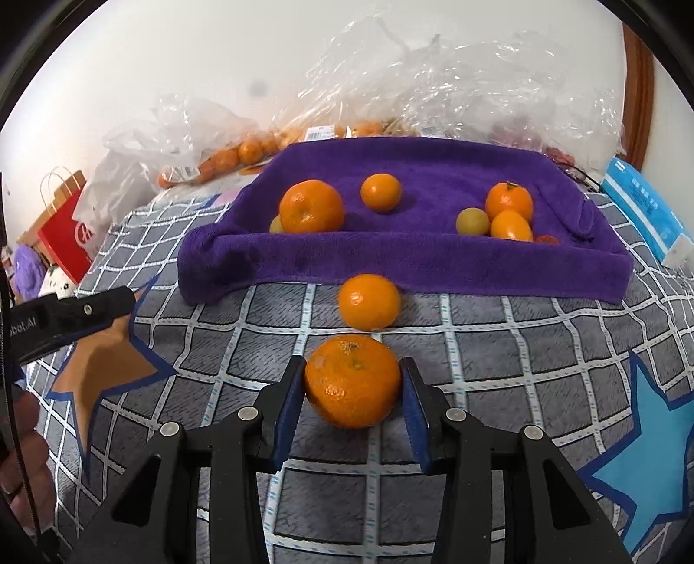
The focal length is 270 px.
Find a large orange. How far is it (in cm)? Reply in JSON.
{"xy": [352, 372], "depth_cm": 9.8}
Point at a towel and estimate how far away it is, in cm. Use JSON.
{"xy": [413, 245], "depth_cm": 14.6}
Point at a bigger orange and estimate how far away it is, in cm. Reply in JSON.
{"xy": [507, 195], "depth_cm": 17.4}
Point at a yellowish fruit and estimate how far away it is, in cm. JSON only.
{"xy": [473, 222], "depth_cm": 17.3}
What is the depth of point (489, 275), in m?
0.148
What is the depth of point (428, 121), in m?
0.289
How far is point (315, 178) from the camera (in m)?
0.274
